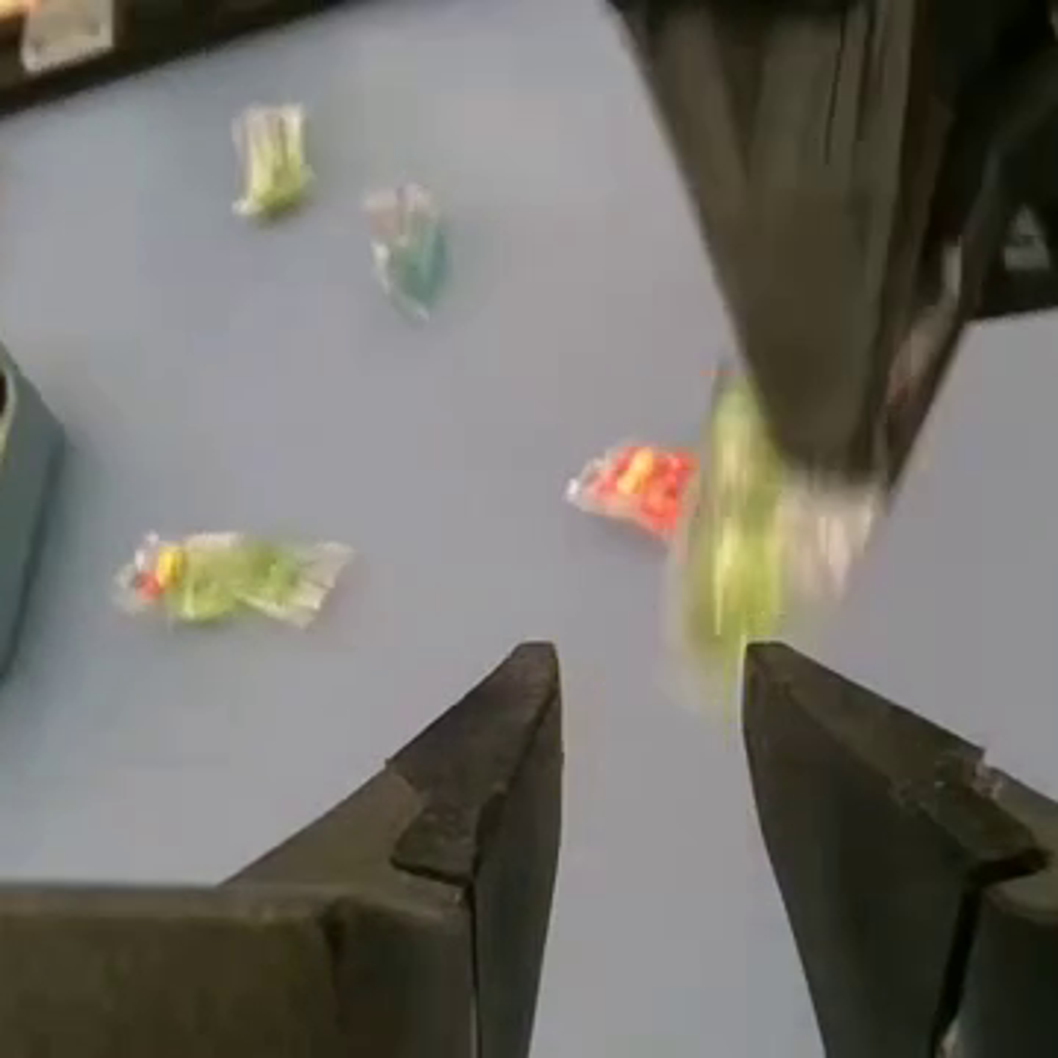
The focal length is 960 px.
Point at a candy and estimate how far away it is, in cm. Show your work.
Pixel: (210, 574)
Opposite edges: (122, 575), (333, 580)
Span in the image = sqrt((333 - 122)^2 + (580 - 575)^2) = 211 px
Actual span: about 7.5 cm
Depth = focal length * actual span / span in the image = 960 * 7.5 / 211 = 34.1 cm
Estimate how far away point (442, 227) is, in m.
0.406
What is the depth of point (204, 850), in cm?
28.7
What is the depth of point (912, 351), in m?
0.132
